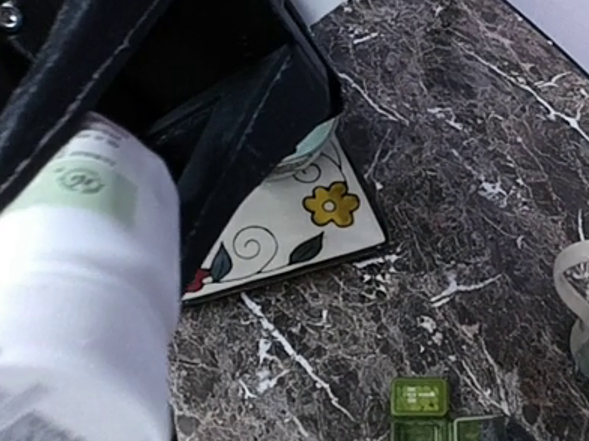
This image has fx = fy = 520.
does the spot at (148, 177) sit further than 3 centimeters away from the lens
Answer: yes
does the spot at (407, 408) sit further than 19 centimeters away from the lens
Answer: yes
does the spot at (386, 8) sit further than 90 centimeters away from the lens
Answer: no
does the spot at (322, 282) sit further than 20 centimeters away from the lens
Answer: yes
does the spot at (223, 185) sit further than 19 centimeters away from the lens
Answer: no
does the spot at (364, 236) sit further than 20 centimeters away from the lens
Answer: yes
